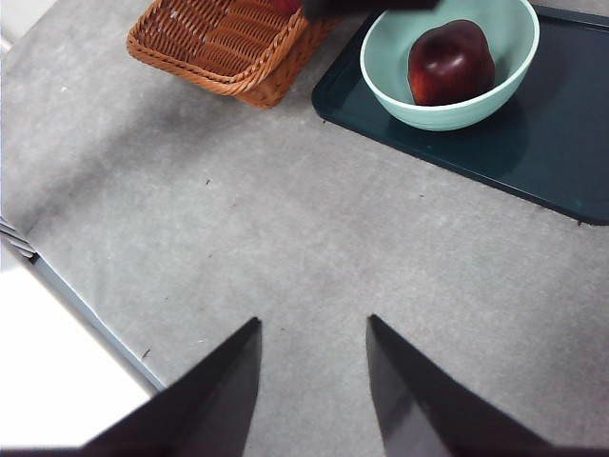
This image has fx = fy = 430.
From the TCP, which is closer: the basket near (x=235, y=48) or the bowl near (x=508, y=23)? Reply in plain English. closer: the bowl
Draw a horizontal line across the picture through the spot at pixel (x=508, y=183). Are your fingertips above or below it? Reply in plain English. The fingertips appear below the spot at pixel (x=508, y=183) in the picture.
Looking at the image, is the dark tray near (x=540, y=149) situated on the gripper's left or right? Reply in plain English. Right!
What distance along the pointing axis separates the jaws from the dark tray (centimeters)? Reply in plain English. The dark tray is 19.8 cm ahead.
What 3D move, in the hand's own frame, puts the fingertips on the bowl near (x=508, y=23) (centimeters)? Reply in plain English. Go 14.1 cm to the right, 9.7 cm up and 23.7 cm forward.
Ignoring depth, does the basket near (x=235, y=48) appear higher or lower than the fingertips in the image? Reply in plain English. The basket near (x=235, y=48) is higher in the image.
